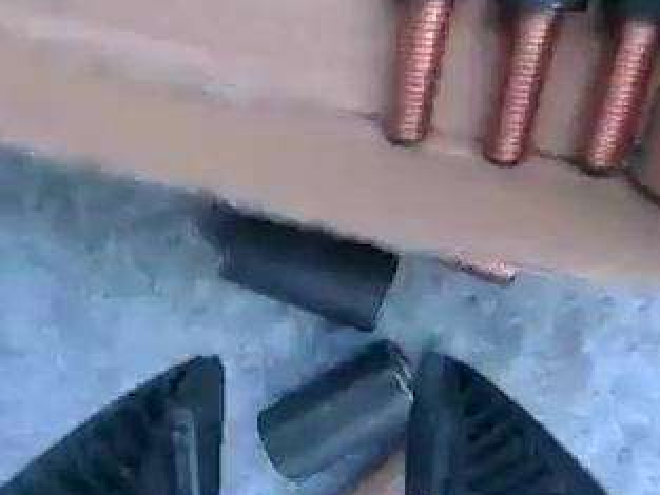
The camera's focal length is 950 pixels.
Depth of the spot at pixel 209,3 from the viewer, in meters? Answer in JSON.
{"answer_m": 0.194}
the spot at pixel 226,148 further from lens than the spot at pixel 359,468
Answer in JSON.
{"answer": false}
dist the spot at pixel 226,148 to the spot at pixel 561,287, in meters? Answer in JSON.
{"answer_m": 0.082}
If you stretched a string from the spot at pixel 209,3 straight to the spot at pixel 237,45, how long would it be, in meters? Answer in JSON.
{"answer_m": 0.010}
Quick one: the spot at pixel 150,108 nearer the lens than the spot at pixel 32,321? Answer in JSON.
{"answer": true}
